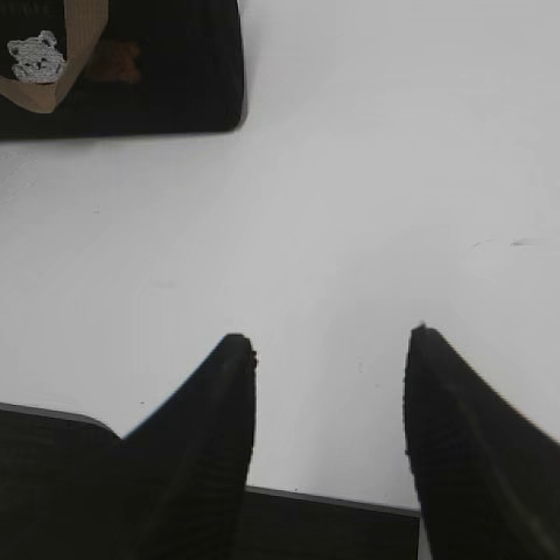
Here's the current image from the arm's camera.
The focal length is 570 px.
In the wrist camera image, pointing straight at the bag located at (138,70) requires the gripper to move up.
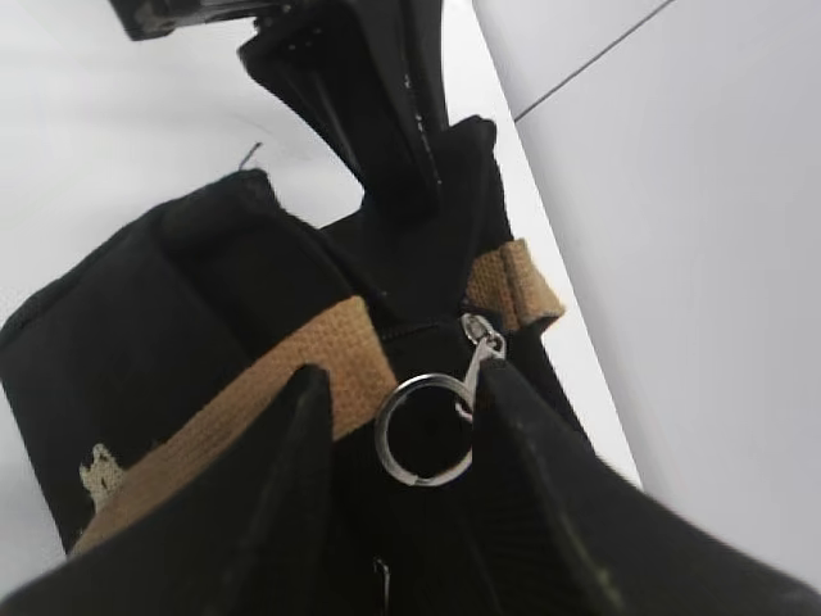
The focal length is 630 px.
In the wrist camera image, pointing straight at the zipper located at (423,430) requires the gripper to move down.
